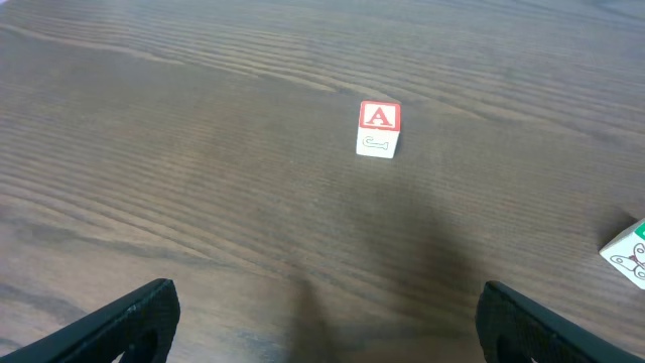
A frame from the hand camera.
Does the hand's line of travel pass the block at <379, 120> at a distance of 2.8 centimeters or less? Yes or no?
no
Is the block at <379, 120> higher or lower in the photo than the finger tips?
The block at <379, 120> is higher in the photo.
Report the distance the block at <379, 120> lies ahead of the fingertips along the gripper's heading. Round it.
The block at <379, 120>: 16 centimeters.
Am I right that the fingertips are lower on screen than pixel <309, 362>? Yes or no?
No.
